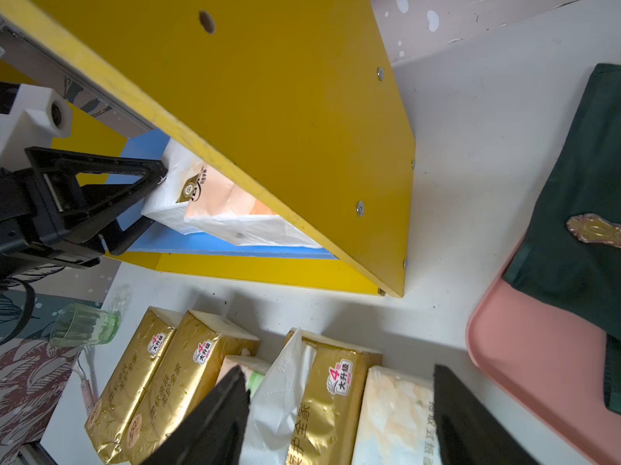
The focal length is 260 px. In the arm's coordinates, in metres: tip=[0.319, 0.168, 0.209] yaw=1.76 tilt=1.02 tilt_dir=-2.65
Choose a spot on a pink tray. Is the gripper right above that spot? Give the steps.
Pink tray: at (533, 346)
Spot straight below the gripper: (416, 380)
Error right in the image ≈ 0.092 m
Error up in the image ≈ 0.025 m
Image right, in the arm's axes = (cos(yaw), sin(yaw)) = (cos(1.76), sin(1.76)) = (-0.188, 0.982)
Image up, in the arm's axes = (-sin(yaw), cos(yaw)) = (-0.982, -0.188)
Move = error right × image right + error up × image up = 0.092 × (-0.188, 0.982) + 0.025 × (-0.982, -0.188) = (-0.042, 0.086) m
New position = tip + move = (0.319, 0.168) + (-0.042, 0.086) = (0.277, 0.254) m
Length of the move = √((-0.042)² + 0.086²) = 0.096 m
Lined up (within 0.02 m)? 0.096 ≥ 0.02, so no
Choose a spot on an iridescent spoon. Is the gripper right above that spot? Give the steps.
Iridescent spoon: at (590, 228)
Spot straight below the gripper: (416, 380)
Error right in the image ≈ 0.157 m
Error up in the image ≈ 0.111 m
Image right, in the arm's axes = (cos(yaw), sin(yaw)) = (cos(1.76), sin(1.76)) = (-0.188, 0.982)
Image up, in the arm's axes = (-sin(yaw), cos(yaw)) = (-0.982, -0.188)
Move = error right × image right + error up × image up = 0.157 × (-0.188, 0.982) + 0.111 × (-0.982, -0.188) = (-0.139, 0.133) m
New position = tip + move = (0.319, 0.168) + (-0.139, 0.133) = (0.180, 0.301) m
Length of the move = √((-0.139)² + 0.133²) = 0.192 m
Lined up (within 0.02 m)? 0.192 ≥ 0.02, so no
